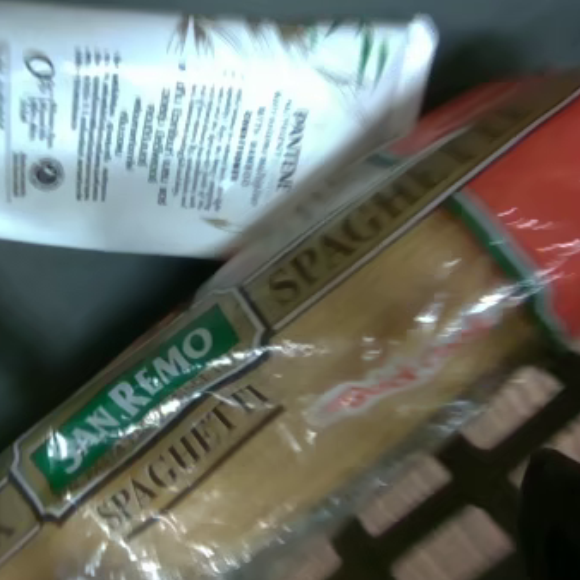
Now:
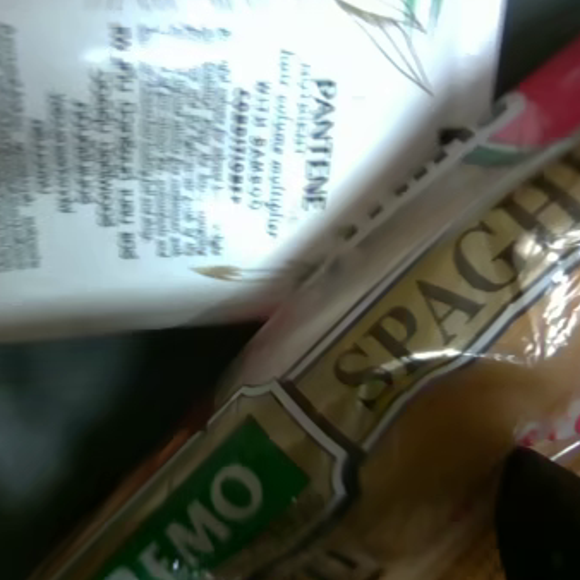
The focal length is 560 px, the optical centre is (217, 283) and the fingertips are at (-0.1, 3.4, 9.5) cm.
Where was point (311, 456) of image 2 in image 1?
[244, 328]
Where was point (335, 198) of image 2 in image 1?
[295, 185]
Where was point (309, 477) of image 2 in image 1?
[239, 339]
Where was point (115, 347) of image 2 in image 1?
[137, 264]
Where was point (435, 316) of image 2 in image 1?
[327, 254]
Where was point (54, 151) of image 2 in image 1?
[129, 132]
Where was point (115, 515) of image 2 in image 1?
[124, 358]
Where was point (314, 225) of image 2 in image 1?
[279, 202]
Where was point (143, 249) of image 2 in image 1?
[171, 200]
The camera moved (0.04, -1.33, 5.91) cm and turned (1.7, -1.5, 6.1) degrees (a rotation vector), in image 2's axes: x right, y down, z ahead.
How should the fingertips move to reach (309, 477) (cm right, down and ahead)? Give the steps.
Same point in image 1: (239, 339)
Lens distortion: small
Corrected for the turn = (239, 339) rotated by (-1.7, 1.5, -6.1) degrees = (261, 352)
Shift in y = 352 - 477 = -125 px
Pixels from centre = 352 - 283 = 69 px
Depth = (focal length * move down - pixels from centre * move ahead) / shift = (560 * (-1.33) - 69 * 5.91) / (-125) = (-744.8 - 407.79) / (-125) = -1152.59 / (-125) = 9.2 cm
Right of the camera = (x - centre x) * depth / focal length = (309 - 217) * 9.2 / 560 = 1.5 cm
Down from the camera = (y - centre y) * depth / focal length = (477 - 283) * 9.2 / 560 = 3.2 cm
Offset = (right, down, depth) - fingertips = (1.5, 3.2, 9.2) - (-0.1, 3.4, 9.5) = (1.6, -0.2, -0.3) cm
If I closed now, would that point be between the fingertips? yes
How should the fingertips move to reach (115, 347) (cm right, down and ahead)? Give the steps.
Same point in image 1: (137, 264)
Lens distortion: small
Corrected for the turn = (137, 264) rotated by (-1.7, 1.5, -6.1) degrees = (151, 288)
Shift in y = 288 - 347 = -59 px
Pixels from centre = 288 - 283 = 5 px
Depth = (focal length * move down - pixels from centre * move ahead) / shift = (560 * (-1.33) - 5 * 5.91) / (-59) = (-744.8 - 29.55) / (-59) = -774.35 / (-59) = 13.1 cm
Right of the camera = (x - centre x) * depth / focal length = (115 - 217) * 13.1 / 560 = -2.4 cm
Down from the camera = (y - centre y) * depth / focal length = (347 - 283) * 13.1 / 560 = 1.5 cm
Offset = (right, down, depth) - fingertips = (-2.4, 1.5, 13.1) - (-0.1, 3.4, 9.5) = (-2.3, -1.9, 3.6) cm
If I closed now, would that point be between the fingertips? no
